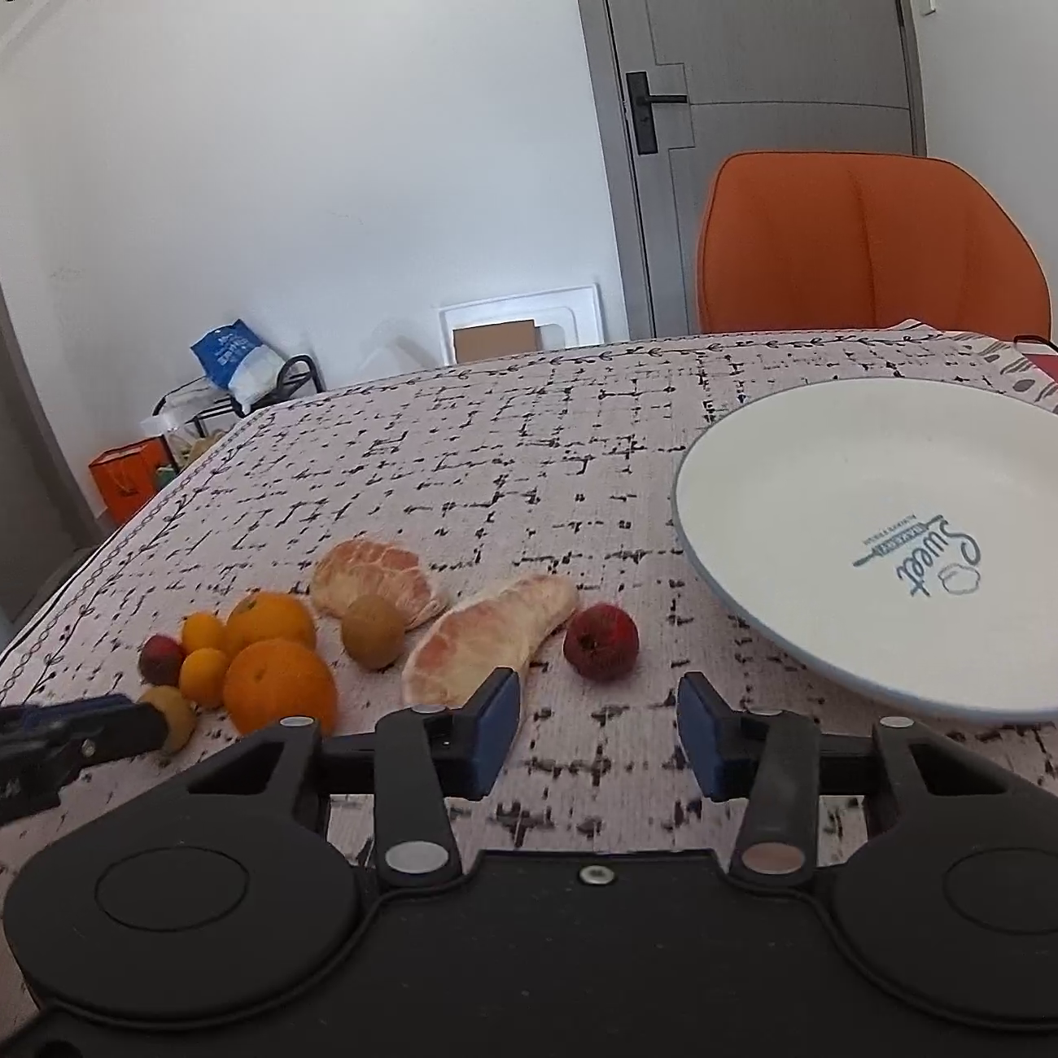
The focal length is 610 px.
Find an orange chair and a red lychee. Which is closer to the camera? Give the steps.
Orange chair: pixel (872, 245), depth ≈ 62.8 cm
Red lychee: pixel (601, 641), depth ≈ 18.6 cm
Depths: 18.6 < 62.8
Answer: red lychee
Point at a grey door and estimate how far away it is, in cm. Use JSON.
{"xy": [742, 123], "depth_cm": 124.0}
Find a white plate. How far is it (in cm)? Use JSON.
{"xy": [742, 505], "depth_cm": 22.6}
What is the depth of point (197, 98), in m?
1.20
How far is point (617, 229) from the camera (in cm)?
144.2
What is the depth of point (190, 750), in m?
0.19
